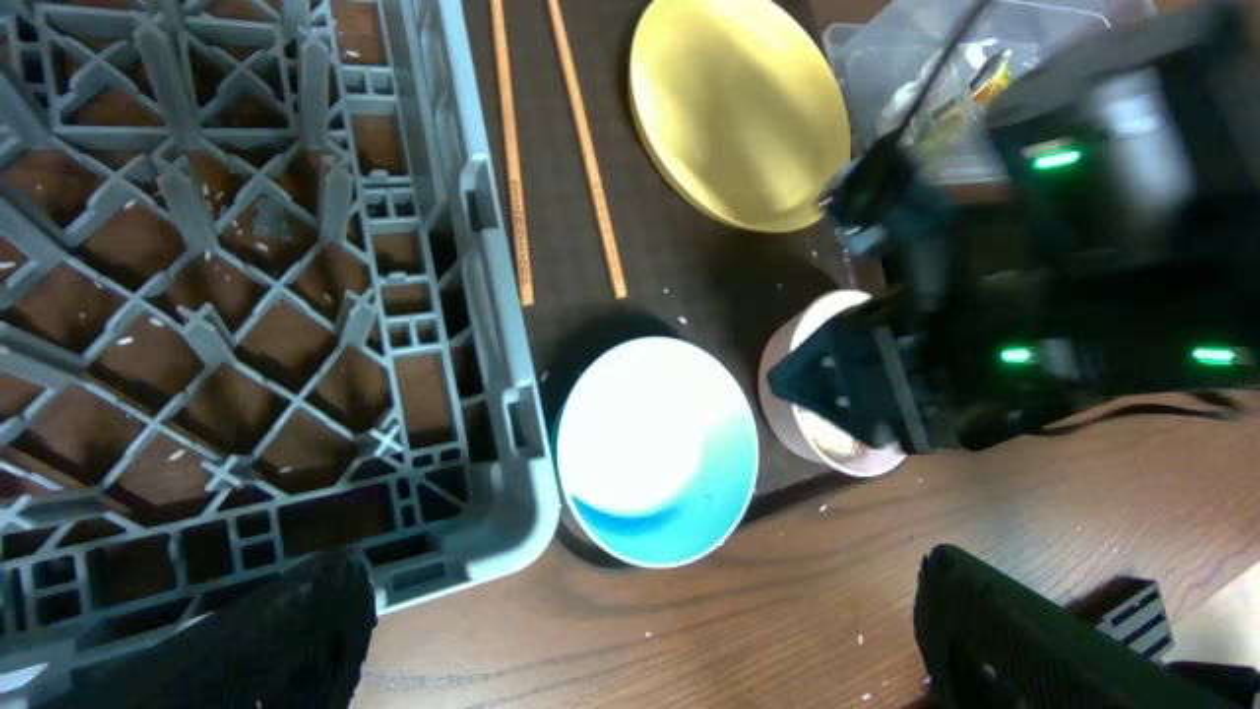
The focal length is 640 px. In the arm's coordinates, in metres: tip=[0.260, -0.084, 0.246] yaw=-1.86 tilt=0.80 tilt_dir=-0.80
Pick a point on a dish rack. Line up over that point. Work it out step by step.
Dish rack: pixel (268, 390)
Going straight down, the gripper lands at: (399, 521)
Offset right in the picture ≈ -0.062 m
Offset up in the picture ≈ 0.059 m
Picture right, in the arm's axes = (cos(yaw), sin(yaw)) = (cos(-1.86), sin(-1.86)) = (-0.285, -0.958)
Picture up, in the arm's axes = (-sin(yaw), cos(yaw)) = (0.958, -0.285)
Move = offset right * picture right + offset up * picture up = -0.062 * (-0.285, -0.958) + 0.059 * (0.958, -0.285) = (0.074, 0.043) m
Target = tip + move = (0.260, -0.084) + (0.074, 0.043) = (0.334, -0.041) m
Distance to move = sqrt(0.074^2 + 0.043^2) = 0.086 m
Lined up before moving (within 0.02 m)? 0.086 >= 0.02, so no
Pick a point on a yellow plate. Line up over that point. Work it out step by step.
Yellow plate: pixel (741, 117)
Going straight down, the gripper lands at: (399, 521)
Offset right in the picture ≈ 0.206 m
Offset up in the picture ≈ 0.278 m
Picture right, in the arm's axes = (cos(yaw), sin(yaw)) = (cos(-1.86), sin(-1.86)) = (-0.285, -0.958)
Picture up, in the arm's axes = (-sin(yaw), cos(yaw)) = (0.958, -0.285)
Move = offset right * picture right + offset up * picture up = 0.206 * (-0.285, -0.958) + 0.278 * (0.958, -0.285) = (0.208, -0.277) m
Target = tip + move = (0.260, -0.084) + (0.208, -0.277) = (0.468, -0.361) m
Distance to move = sqrt(0.208^2 + (-0.277)^2) = 0.346 m
Lined up before moving (within 0.02 m)? 0.346 >= 0.02, so no
